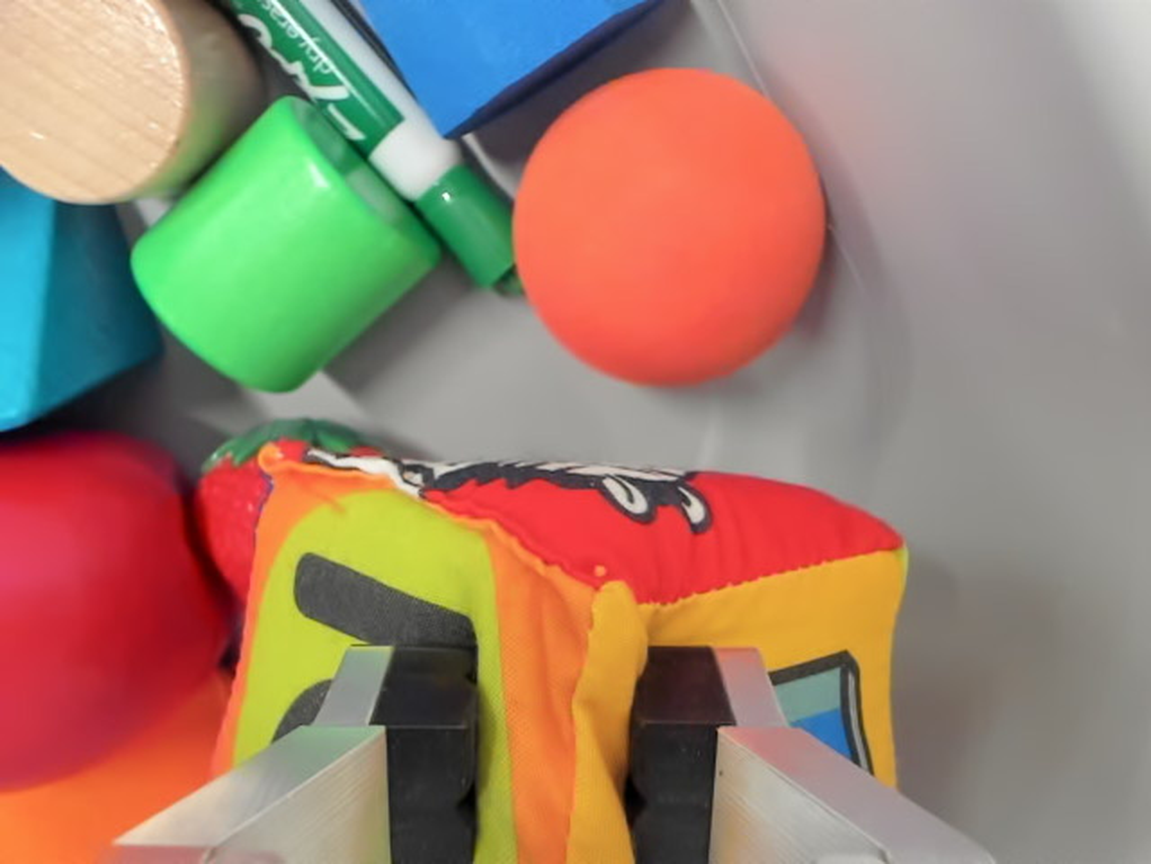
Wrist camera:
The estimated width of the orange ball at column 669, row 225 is 0.06 metres.
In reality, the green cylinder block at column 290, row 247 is 0.05 metres wide.
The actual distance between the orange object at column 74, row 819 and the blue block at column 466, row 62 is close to 0.19 metres.
